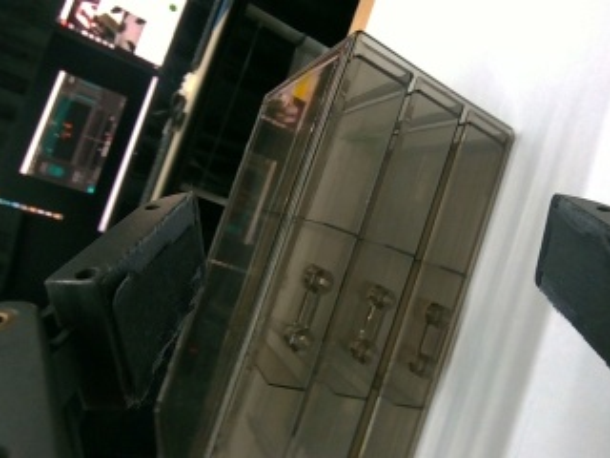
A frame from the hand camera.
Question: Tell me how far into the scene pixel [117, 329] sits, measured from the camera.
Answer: Approx. 72 mm.

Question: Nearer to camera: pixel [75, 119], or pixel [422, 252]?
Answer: Pixel [422, 252].

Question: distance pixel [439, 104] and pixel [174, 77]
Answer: Approx. 1553 mm.

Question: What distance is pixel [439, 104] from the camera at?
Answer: Approx. 193 mm.

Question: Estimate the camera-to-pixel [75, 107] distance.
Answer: Approx. 1409 mm.

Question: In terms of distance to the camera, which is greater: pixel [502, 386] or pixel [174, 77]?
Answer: Pixel [174, 77].

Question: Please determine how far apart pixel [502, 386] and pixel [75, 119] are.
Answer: Approx. 1540 mm.

